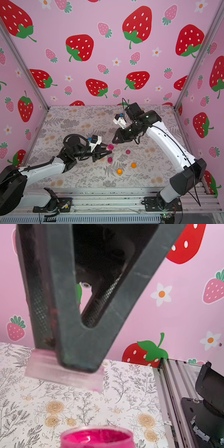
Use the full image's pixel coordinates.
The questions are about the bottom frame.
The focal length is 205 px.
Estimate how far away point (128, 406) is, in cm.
46.4
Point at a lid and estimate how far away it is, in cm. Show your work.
Position in the image: (63, 373)
Edge pixels: (28, 360), (103, 380)
Size in pixels = sqrt((103 - 28)^2 + (380 - 360)^2) = 78 px
Real size: about 3.4 cm
Depth = focal length * real size / size in pixels = 205 * 3.4 / 78 = 8.9 cm
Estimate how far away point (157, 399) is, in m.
0.496
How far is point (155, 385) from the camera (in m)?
0.546
